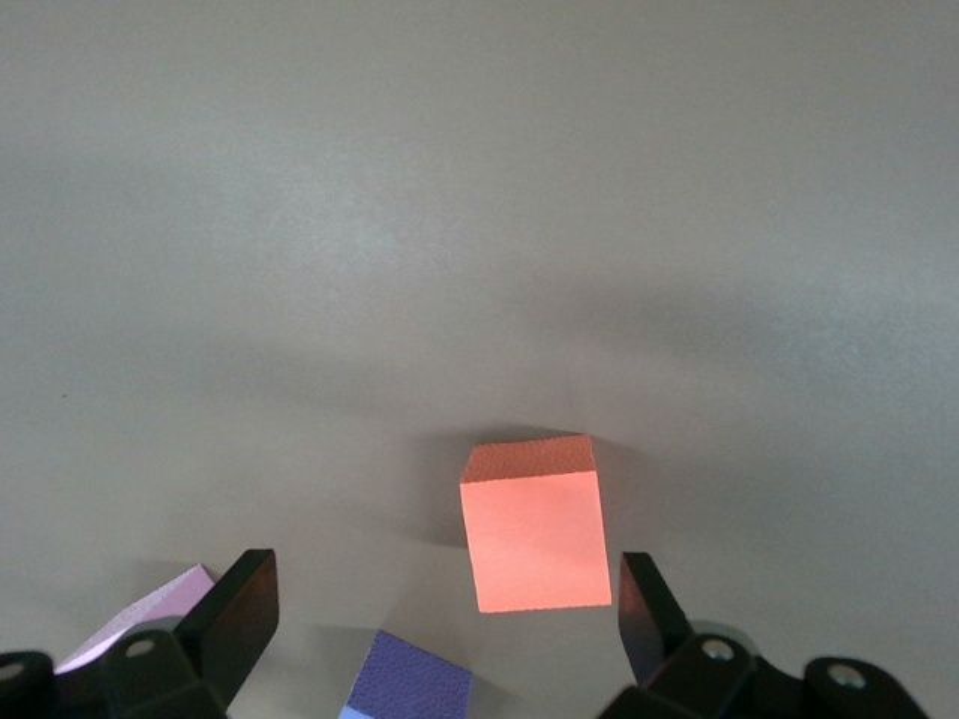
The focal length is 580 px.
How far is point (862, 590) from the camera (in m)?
0.306
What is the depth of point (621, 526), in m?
0.311
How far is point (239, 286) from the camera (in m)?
0.305
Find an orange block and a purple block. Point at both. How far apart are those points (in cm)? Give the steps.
Orange block: at (528, 493), depth ~ 24.9 cm
Purple block: at (405, 682), depth ~ 30.6 cm
Offset in the image plane ~ 12.9 cm
Depth offset = 30.6 - 24.9 = 5.7 cm
Straight-line distance = sqrt(offset in the image plane**2 + depth offset**2) = sqrt(12.9**2 + 5.7**2) = 14.1 cm
